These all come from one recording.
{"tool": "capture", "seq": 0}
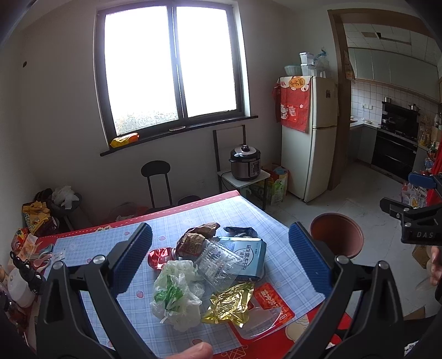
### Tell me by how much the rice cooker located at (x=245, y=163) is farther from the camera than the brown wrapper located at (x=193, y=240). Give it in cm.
roughly 94.4 centimeters

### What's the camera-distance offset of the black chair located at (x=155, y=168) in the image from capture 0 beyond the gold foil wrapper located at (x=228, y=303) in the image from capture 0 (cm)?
roughly 95.1 centimeters

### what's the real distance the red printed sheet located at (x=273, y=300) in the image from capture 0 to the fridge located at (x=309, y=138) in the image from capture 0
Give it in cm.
roughly 155.2 centimeters

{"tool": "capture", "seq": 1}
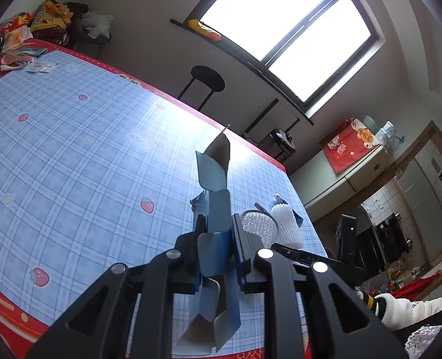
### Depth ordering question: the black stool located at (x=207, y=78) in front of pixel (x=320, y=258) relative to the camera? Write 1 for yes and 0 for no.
0

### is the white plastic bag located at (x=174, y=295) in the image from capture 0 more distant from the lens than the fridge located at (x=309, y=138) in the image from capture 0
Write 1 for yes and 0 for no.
0

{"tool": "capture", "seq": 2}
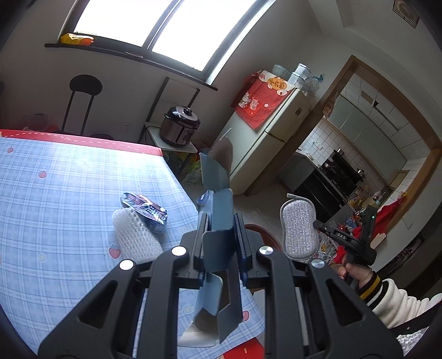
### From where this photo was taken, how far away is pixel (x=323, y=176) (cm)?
roughly 280.8 centimeters

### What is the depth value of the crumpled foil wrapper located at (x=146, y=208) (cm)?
roughly 34.7 centimeters

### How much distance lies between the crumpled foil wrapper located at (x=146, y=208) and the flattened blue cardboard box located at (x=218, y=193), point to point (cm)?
roughly 29.5 centimeters

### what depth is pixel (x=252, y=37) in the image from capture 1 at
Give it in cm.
roughly 107.2 centimeters

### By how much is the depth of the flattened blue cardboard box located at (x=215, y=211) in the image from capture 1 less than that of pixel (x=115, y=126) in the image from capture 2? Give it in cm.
109.2 centimeters

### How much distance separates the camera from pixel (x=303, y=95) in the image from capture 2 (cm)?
roughly 129.4 centimeters

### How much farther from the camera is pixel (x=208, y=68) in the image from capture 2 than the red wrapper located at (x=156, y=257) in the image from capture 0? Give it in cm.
95.9 centimeters

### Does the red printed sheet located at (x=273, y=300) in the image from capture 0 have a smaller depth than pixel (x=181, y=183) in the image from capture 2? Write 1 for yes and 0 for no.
1

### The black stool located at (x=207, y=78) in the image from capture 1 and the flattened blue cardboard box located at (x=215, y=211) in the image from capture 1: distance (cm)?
roughly 114.5 centimeters

